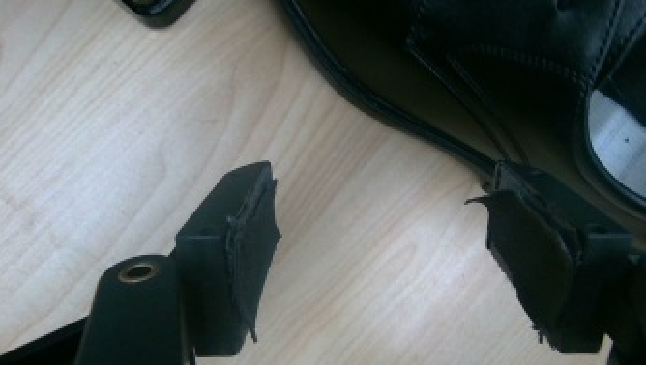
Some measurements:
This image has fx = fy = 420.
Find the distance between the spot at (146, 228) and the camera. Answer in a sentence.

The spot at (146, 228) appears at a camera distance of 218 millimeters.

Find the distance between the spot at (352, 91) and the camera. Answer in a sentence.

The spot at (352, 91) appears at a camera distance of 214 millimeters.

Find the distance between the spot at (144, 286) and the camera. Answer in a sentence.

The spot at (144, 286) appears at a camera distance of 72 millimeters.

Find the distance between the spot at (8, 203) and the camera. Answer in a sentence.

The spot at (8, 203) appears at a camera distance of 218 millimeters.

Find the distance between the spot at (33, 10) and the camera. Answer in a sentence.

The spot at (33, 10) appears at a camera distance of 229 millimeters.

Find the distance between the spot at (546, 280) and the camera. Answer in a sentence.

The spot at (546, 280) appears at a camera distance of 80 millimeters.

